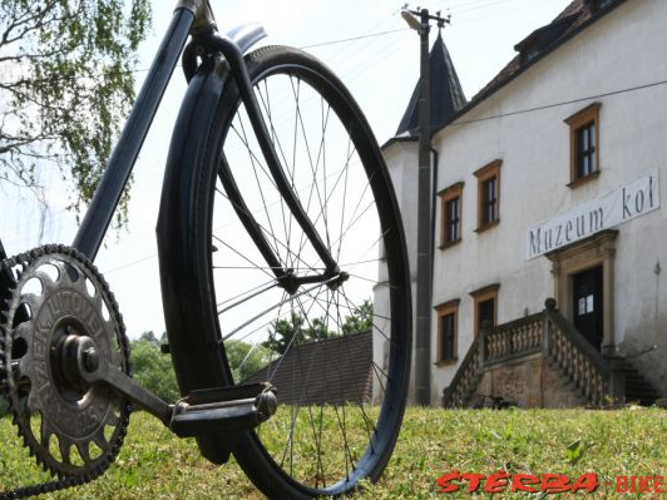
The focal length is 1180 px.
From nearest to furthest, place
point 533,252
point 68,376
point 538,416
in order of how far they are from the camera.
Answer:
1. point 68,376
2. point 538,416
3. point 533,252

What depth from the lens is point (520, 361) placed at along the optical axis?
23.5 metres

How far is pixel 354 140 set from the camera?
4.63 m

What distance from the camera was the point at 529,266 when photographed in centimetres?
2532

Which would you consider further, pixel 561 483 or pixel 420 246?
pixel 420 246

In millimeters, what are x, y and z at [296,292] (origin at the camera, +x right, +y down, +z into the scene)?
(-133, 153, 4229)

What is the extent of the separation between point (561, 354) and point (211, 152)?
19.3 m

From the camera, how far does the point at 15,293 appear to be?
8.48 feet

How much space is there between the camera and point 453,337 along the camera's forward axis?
29170 millimetres

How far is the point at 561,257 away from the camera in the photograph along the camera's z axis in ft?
78.4

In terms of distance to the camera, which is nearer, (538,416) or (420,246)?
(538,416)

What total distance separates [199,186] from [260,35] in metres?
0.83

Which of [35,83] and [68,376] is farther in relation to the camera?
[35,83]

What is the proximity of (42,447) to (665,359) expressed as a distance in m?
18.8

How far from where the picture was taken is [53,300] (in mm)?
2748

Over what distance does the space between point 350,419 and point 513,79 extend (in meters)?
20.9

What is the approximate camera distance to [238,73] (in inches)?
143

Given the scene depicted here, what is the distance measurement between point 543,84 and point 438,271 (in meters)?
6.42

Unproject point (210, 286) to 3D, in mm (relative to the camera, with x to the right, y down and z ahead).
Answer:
(-345, 101, 3290)

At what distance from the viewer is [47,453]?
265 cm

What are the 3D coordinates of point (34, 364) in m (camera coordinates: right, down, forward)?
(-0.67, 0.26, 2.65)

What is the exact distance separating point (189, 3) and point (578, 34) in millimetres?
21244

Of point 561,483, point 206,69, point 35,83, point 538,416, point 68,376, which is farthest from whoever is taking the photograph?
point 35,83
